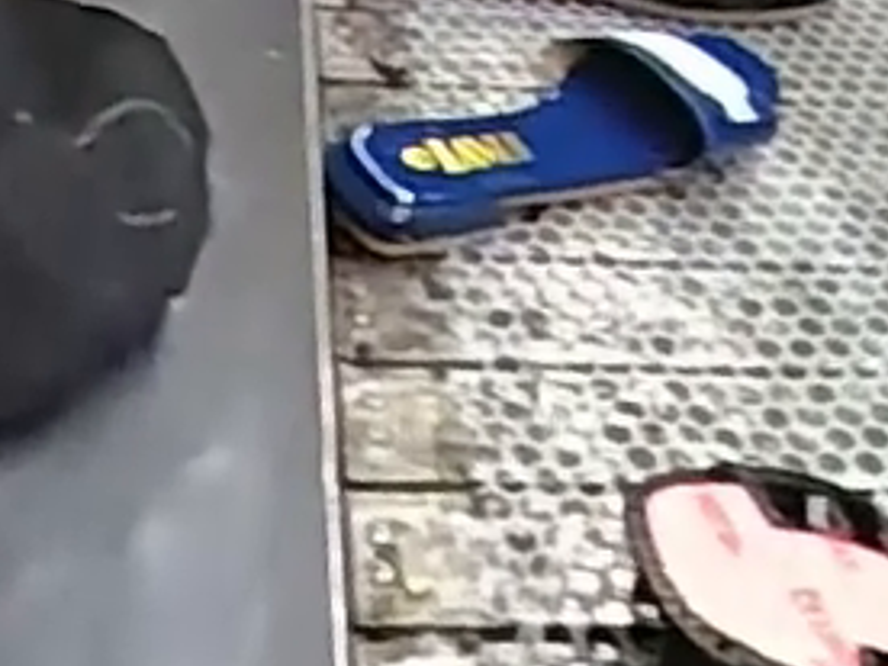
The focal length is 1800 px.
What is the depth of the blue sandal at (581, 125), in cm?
82.5
